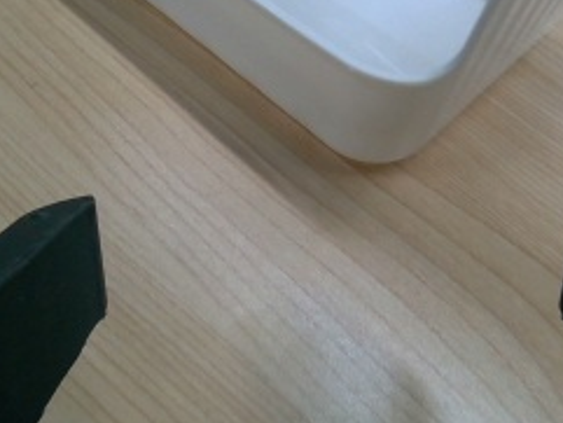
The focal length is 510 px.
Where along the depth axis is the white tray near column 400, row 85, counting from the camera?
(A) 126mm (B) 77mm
(A)
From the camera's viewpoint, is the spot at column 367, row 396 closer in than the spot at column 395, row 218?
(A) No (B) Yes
(B)
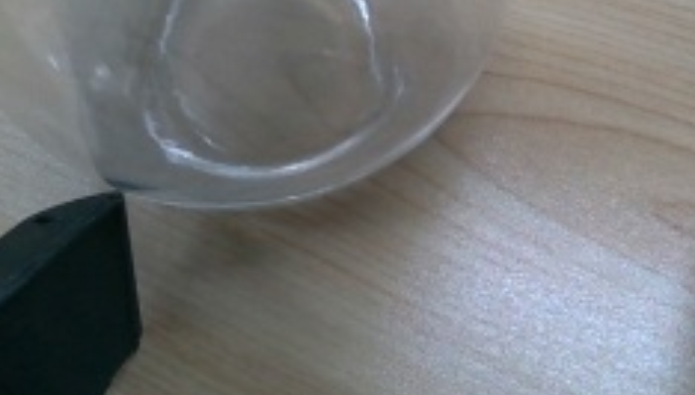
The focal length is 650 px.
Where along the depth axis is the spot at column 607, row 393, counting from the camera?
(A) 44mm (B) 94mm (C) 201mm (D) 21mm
(B)
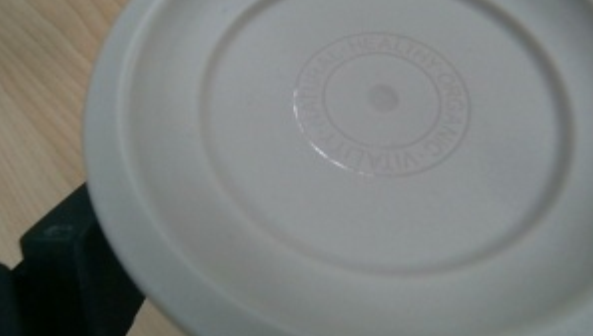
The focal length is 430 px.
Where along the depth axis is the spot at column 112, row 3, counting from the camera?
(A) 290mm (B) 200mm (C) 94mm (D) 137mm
(A)
